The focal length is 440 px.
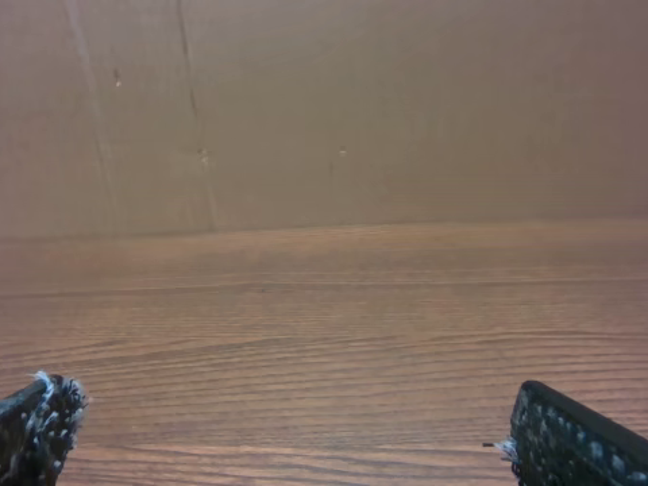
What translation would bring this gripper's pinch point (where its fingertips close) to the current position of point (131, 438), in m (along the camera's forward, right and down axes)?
(0.216, -0.135, 0.108)

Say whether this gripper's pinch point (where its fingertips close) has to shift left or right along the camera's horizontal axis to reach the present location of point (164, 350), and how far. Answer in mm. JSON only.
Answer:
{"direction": "left", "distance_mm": 144}

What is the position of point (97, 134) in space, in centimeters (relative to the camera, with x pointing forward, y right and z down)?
(59.0, -31.4, -15.1)

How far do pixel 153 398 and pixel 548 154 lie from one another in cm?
55.1

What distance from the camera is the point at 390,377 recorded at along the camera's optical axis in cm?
35.6

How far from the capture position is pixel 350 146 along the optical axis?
590 millimetres

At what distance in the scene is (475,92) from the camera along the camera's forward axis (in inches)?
21.96

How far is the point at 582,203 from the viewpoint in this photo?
2.012 ft

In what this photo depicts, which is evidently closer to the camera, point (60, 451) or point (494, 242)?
point (60, 451)

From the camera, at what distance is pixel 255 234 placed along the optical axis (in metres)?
0.625

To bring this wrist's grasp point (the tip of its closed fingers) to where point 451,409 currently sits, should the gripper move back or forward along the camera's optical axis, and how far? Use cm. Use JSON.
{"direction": "forward", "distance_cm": 22.9}

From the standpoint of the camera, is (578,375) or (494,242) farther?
(494,242)

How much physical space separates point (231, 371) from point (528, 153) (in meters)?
0.468

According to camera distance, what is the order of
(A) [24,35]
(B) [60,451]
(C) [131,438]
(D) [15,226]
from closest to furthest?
(B) [60,451] < (C) [131,438] < (A) [24,35] < (D) [15,226]

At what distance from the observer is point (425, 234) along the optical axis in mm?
592

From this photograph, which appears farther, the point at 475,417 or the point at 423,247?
the point at 423,247

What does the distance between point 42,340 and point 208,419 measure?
21.8cm

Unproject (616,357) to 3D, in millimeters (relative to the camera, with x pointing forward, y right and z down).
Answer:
(365, 236, 92)

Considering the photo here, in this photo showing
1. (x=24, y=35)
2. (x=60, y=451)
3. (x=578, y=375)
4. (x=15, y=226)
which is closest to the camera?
(x=60, y=451)

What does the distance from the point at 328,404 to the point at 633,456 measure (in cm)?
28.4

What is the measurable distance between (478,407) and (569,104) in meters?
0.424

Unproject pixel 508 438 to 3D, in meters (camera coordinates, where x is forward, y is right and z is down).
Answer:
(0.299, 0.123, 0.131)

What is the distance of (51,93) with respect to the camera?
0.568m

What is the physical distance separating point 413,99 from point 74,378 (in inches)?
19.20

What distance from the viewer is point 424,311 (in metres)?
0.435

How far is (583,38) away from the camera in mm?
530

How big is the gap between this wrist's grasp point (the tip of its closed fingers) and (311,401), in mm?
257
